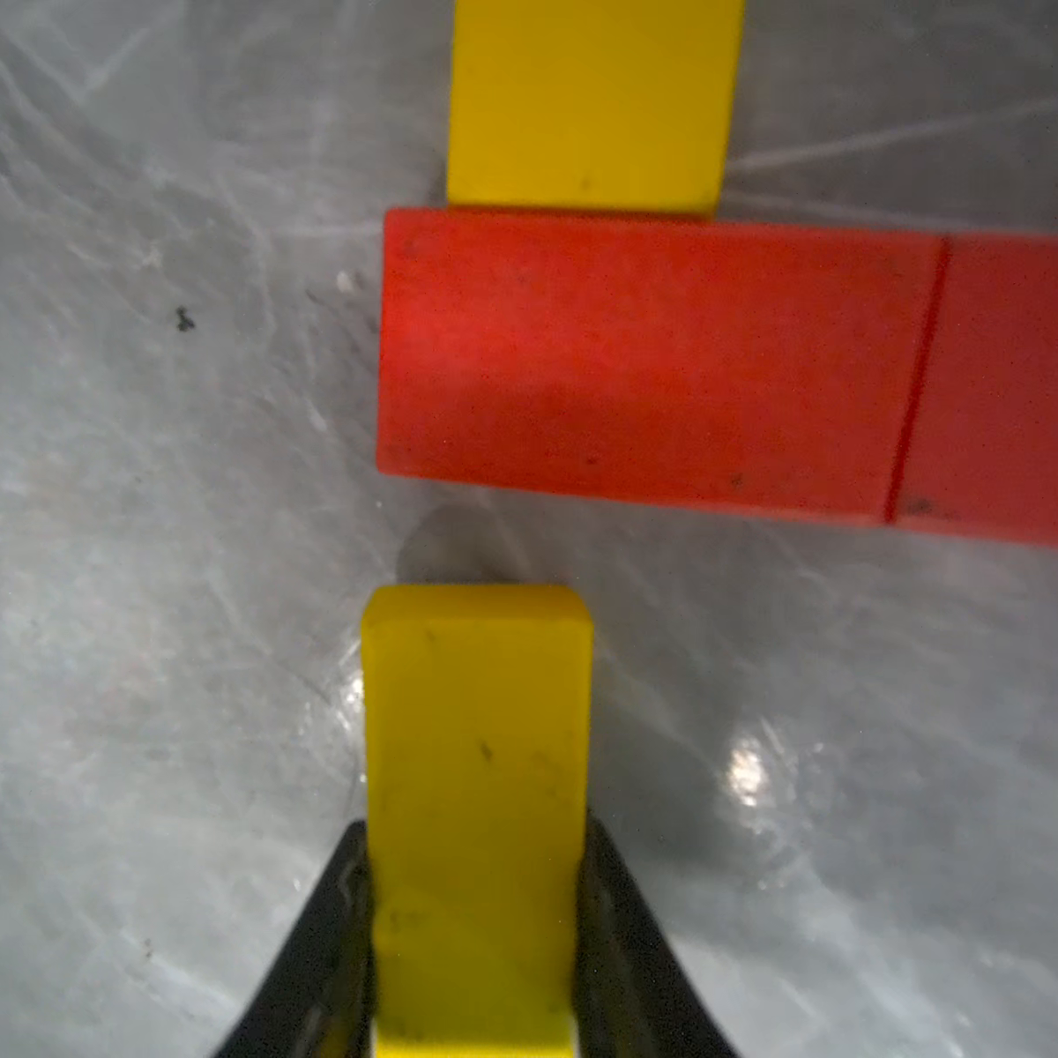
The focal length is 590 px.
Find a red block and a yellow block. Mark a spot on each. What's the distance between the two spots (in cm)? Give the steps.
Red block: pixel (622, 358), depth: about 6.7 cm
Yellow block: pixel (475, 659), depth: about 7.8 cm
Offset across the image: about 3.7 cm
Depth offset = 7.8 - 6.7 = 1.1 cm
Straight-line distance = sqrt(offset across the image^2 + depth offset^2) = sqrt(3.7^2 + 1.1^2) = 3.9 cm
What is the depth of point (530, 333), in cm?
6.7
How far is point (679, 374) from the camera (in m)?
0.066
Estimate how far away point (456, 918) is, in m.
0.084
